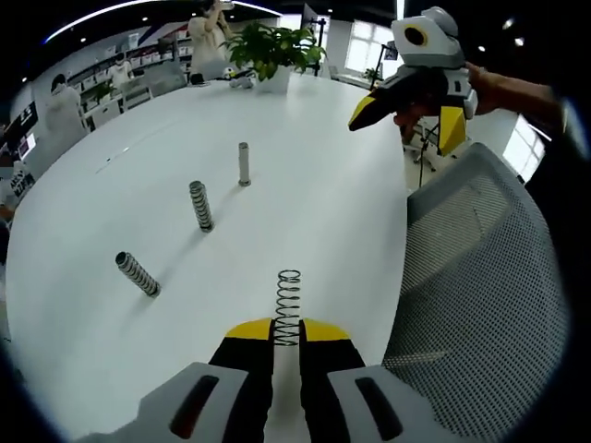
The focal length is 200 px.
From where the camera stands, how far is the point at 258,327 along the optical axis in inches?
3.69

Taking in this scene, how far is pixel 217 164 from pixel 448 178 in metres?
0.360

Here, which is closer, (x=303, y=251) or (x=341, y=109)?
(x=303, y=251)

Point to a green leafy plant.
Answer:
(272, 46)

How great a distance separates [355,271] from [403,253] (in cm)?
7.5

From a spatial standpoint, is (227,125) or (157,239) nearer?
(157,239)

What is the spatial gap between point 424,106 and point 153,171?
1.325ft

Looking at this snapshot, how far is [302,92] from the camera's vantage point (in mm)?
712

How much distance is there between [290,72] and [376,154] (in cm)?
56.8

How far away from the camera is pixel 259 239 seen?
198mm

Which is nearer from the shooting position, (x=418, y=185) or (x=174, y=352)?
(x=174, y=352)

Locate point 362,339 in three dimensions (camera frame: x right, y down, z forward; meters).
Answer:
(0.063, 0.095, 0.143)

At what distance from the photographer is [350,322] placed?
15.3cm

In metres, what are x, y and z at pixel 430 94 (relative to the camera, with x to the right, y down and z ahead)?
(0.163, -0.158, 0.140)

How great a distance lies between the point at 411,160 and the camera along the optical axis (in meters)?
2.306

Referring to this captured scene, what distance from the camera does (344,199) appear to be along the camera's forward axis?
0.254 metres

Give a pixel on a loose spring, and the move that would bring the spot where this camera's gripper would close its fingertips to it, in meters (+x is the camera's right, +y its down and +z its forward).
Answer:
[289, 291], offset (-0.005, -0.005, 0.051)

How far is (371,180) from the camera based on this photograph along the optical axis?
296 mm

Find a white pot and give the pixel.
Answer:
[274,80]

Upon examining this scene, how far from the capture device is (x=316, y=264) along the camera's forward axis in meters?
0.187
